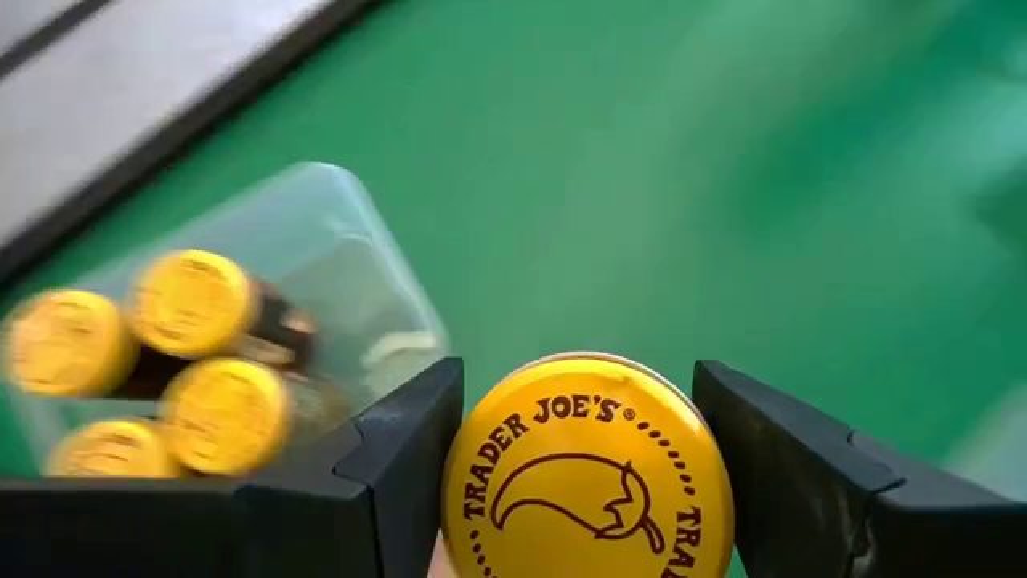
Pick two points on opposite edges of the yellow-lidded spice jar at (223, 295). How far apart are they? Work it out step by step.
Real size: about 4.4 cm
Endpoints: (219, 353), (227, 259)
Size in the image = sqrt((227 - 219)^2 + (353 - 259)^2) = 94 px
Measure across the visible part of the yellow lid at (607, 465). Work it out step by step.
Real size: about 4.4 cm
Endpoints: (446, 465), (722, 465)
Size in the image = 722 - 446 = 276 px
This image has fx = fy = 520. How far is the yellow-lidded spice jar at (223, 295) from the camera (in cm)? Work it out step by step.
Distance = focal length * real size / size in the image = 520 * 4.4 / 94 = 24.3 cm
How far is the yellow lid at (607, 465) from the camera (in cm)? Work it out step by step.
Distance = focal length * real size / size in the image = 520 * 4.4 / 276 = 8.3 cm
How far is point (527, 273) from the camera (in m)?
0.36
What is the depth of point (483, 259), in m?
0.36
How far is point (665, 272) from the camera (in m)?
0.36
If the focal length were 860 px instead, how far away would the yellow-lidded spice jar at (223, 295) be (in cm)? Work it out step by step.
Distance = focal length * real size / size in the image = 860 * 4.4 / 94 = 40.3 cm
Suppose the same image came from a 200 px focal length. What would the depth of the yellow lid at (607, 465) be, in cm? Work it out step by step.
Distance = focal length * real size / size in the image = 200 * 4.4 / 276 = 3.2 cm
